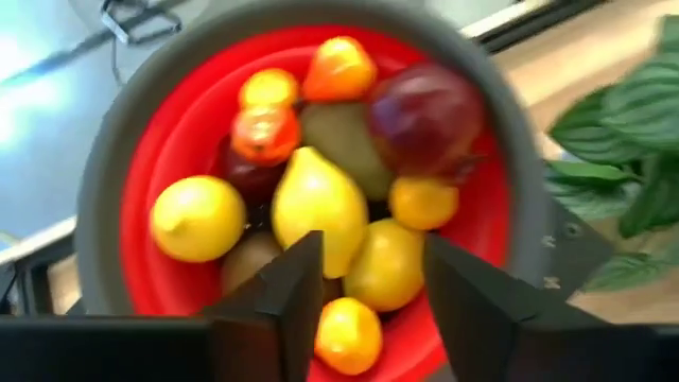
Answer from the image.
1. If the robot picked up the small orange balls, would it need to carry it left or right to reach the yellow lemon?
left
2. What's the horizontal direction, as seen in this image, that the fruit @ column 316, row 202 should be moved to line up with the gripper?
right
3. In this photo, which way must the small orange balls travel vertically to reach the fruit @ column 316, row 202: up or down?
up
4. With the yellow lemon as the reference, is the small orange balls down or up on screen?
down
